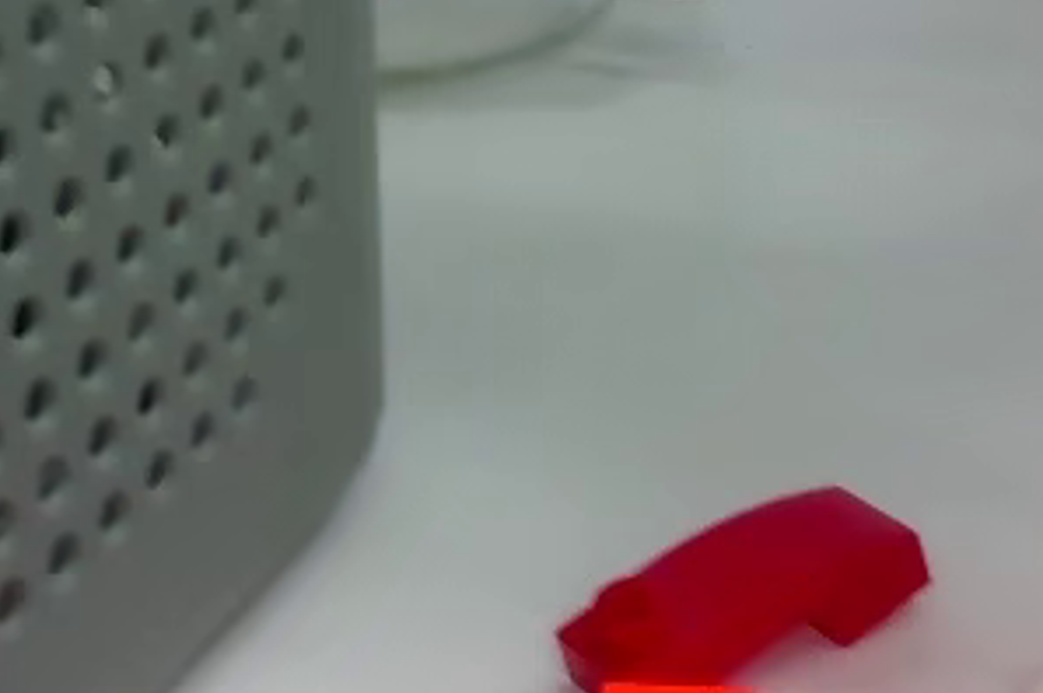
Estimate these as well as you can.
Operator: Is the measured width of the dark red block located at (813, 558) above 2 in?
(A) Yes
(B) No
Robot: (B)
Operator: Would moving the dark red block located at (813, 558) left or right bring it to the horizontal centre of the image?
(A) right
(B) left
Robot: (B)
